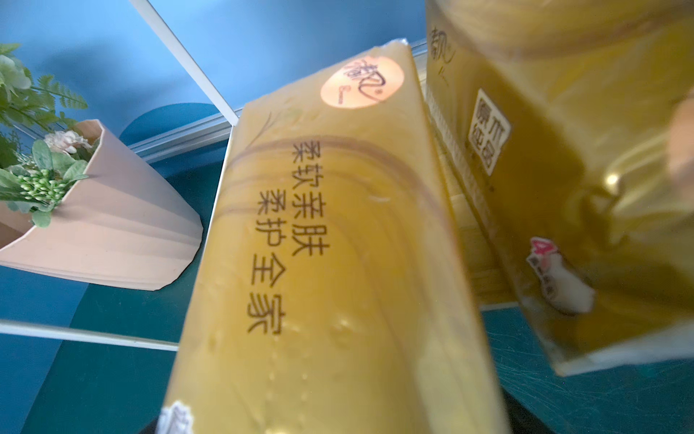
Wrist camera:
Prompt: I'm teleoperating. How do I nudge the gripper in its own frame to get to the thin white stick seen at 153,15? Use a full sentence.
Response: To bring the fingertips to the thin white stick seen at 153,15, the gripper must move 13.3 cm to the left, 13.6 cm up and 15.3 cm forward.

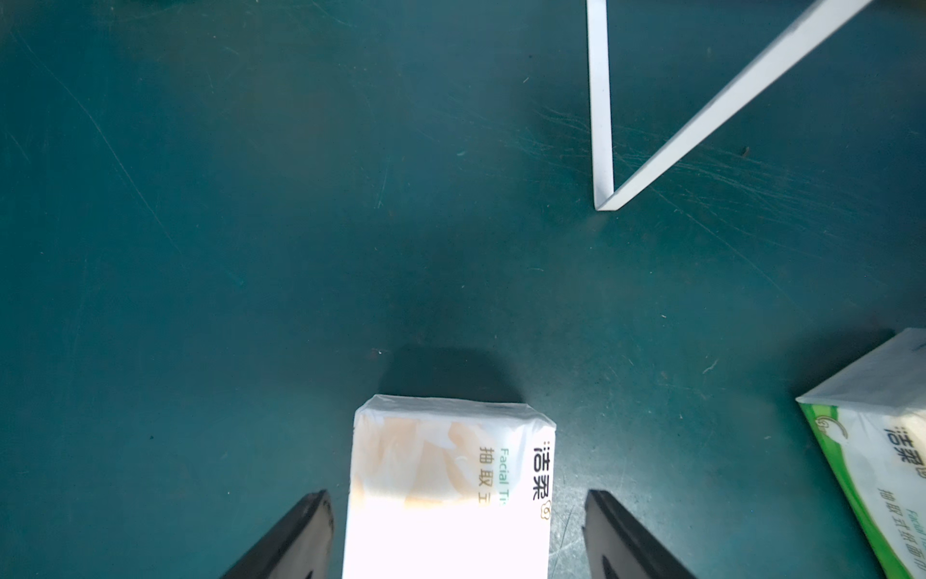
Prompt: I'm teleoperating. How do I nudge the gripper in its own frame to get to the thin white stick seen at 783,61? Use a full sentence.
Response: To bring the fingertips to the thin white stick seen at 783,61, the gripper must move 8.5 cm to the right, 10.3 cm up and 4.0 cm forward.

